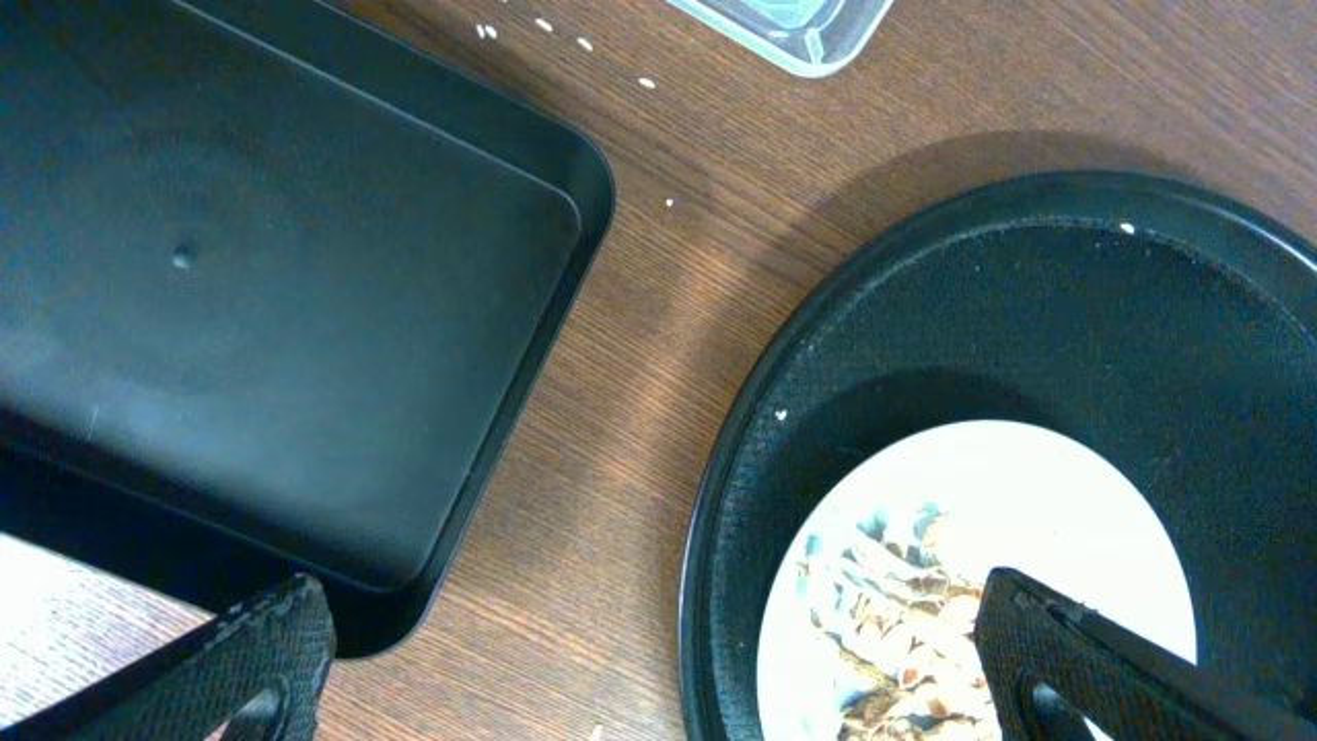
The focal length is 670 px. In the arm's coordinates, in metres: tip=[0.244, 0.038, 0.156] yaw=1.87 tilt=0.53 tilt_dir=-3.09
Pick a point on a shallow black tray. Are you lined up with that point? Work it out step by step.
Shallow black tray: pixel (303, 223)
Spot straight below the gripper: (593, 482)
Gap right in the image ~ -0.109 m
Gap up in the image ~ 0.097 m
Image right, in the arm's axes = (cos(yaw), sin(yaw)) = (cos(1.87), sin(1.87)) = (-0.295, 0.956)
Image up, in the arm's axes = (-sin(yaw), cos(yaw)) = (-0.956, -0.295)
Move = gap right * image right + gap up * image up = -0.109 * (-0.295, 0.956) + 0.097 * (-0.956, -0.295) = (-0.061, -0.133) m
Goal = tip + move = (0.244, 0.038) + (-0.061, -0.133) = (0.183, -0.095) m
Length of the move = sqrt((-0.061)**2 + (-0.133)**2) = 0.146 m
Lined up (within 0.02 m)? 0.146 >= 0.02, so no
